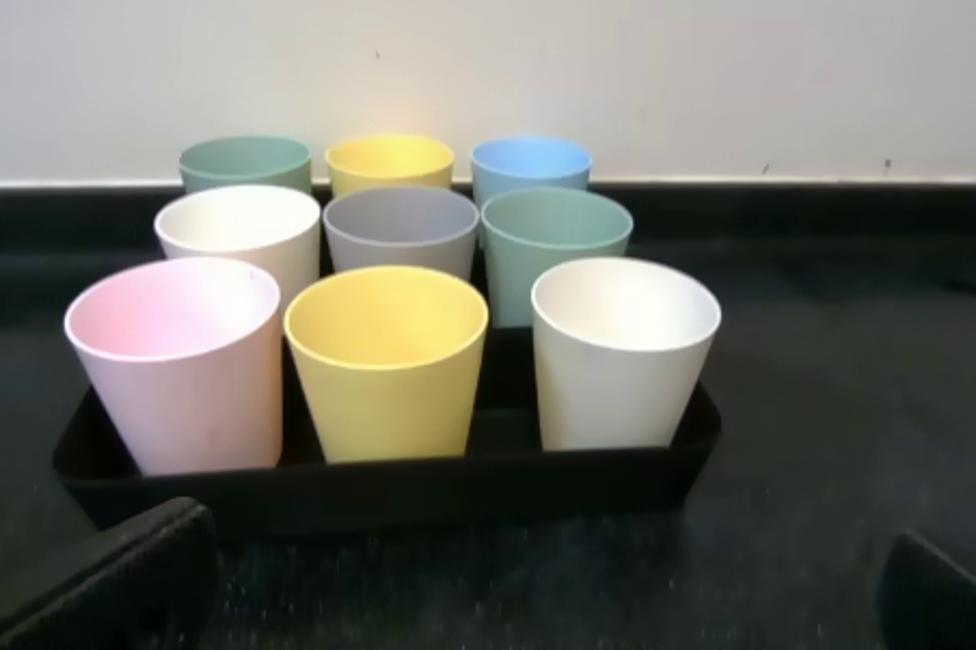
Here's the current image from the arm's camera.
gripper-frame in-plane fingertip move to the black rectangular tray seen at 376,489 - 0.061m to the left / 0.096m down
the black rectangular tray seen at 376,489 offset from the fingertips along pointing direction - 0.140m
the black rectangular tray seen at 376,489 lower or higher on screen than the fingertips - higher
